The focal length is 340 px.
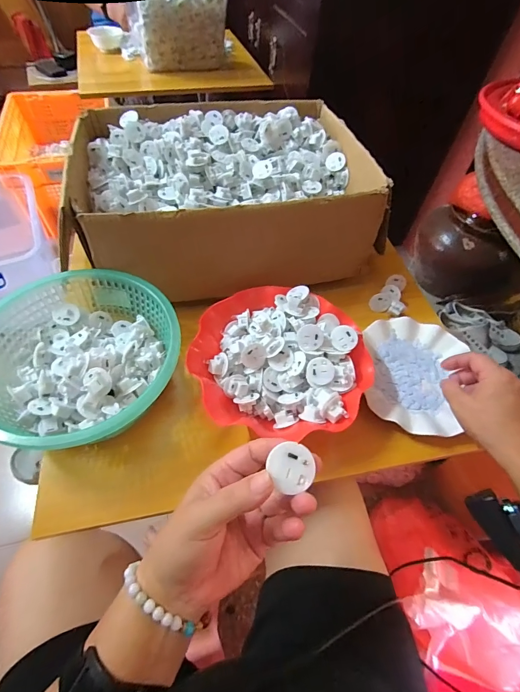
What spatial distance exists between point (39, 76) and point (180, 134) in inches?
57.18

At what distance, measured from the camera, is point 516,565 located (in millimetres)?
337

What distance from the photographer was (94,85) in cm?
107.7

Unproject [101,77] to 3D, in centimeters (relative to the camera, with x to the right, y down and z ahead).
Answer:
(-52.3, -88.9, 112.7)

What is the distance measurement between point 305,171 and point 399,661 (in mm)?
685

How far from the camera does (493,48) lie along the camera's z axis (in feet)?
3.402

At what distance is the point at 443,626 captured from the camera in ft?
2.077

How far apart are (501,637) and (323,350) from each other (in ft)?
2.321

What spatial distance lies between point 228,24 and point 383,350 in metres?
1.684

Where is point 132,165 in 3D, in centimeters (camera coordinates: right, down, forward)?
(-20.6, -29.2, 55.1)

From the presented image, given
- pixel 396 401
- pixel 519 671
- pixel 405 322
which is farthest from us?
pixel 519 671

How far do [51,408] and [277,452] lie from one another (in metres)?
0.294

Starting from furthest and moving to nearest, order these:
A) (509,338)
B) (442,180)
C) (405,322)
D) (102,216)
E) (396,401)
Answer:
(442,180), (509,338), (405,322), (396,401), (102,216)

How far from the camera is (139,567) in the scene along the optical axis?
0.799ft

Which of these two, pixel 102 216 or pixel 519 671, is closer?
pixel 102 216

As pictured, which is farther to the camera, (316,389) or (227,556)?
(316,389)

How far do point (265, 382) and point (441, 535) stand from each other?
25.72 inches

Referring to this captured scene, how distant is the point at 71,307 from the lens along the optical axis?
467mm

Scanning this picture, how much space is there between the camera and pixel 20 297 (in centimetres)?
42.9

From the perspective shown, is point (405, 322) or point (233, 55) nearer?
point (405, 322)

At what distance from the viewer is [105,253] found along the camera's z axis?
0.449m

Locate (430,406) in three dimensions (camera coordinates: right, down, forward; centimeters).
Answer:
(23.3, 8.3, 47.6)

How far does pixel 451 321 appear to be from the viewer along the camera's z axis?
109.3 cm
